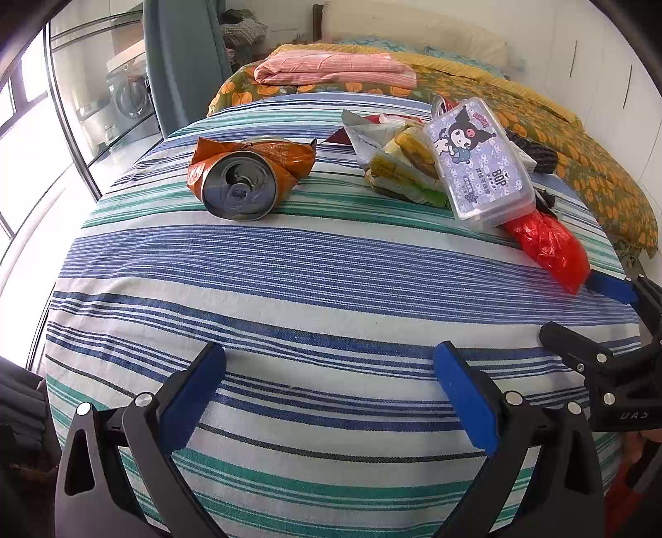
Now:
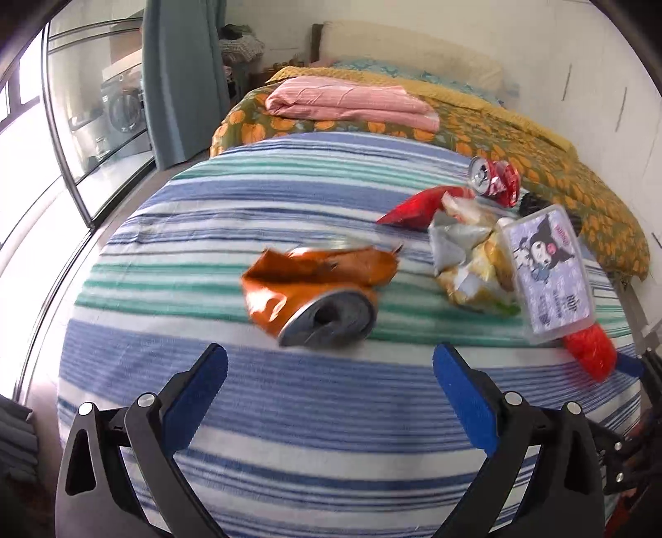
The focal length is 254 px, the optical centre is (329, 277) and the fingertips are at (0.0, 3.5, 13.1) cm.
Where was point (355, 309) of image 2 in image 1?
[258, 174]
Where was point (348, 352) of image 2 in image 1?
[266, 222]
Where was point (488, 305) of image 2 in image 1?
[407, 188]
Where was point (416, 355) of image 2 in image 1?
[327, 224]
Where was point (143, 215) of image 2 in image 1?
[140, 163]
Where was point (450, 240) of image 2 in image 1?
[365, 135]
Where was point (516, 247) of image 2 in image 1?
[436, 138]
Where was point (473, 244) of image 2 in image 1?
[390, 138]
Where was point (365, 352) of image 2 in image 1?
[280, 222]
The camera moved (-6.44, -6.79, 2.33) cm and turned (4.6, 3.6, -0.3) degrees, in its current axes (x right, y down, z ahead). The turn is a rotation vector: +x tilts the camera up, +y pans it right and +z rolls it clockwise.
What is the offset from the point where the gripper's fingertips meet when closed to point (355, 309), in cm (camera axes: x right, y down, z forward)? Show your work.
Match in image 1: (258, 174)
Lens distortion: too large to triangulate
Depth ~ 11.9 cm
Right of the camera = (x - centre x) * depth / focal length = (355 - 329) * 11.9 / 254 = 1.2 cm
Down from the camera = (y - centre y) * depth / focal length = (309 - 277) * 11.9 / 254 = 1.5 cm
From the fingertips = (right, down, depth) - fingertips = (1.2, 1.5, 11.9) - (0.0, 3.5, 13.1) = (1.2, -2.0, -1.2) cm
Between the fingers? no
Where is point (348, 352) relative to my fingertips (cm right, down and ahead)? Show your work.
Match in image 1: (266, 222)
Lens distortion: small
Corrected for the turn = (266, 222) rotated by (-4.6, -3.6, 0.3) degrees = (250, 242)
Parallax in y = 242 - 352 = -110 px
Pixels from centre = 242 - 277 = -35 px
Depth = (focal length * move down - pixels from centre * move ahead) / parallax = (254 * (-6.79) - (-35) * 2.33) / (-110) = (-1724.66 - (-81.55)) / (-110) = -1643.11 / (-110) = 14.9 cm
Right of the camera ~ 1.1 cm
Down from the camera ~ 4.6 cm
From the fingertips = (right, down, depth) - fingertips = (1.1, 4.6, 14.9) - (0.0, 3.5, 13.1) = (1.1, 1.1, 1.8) cm
Between the fingers? maybe
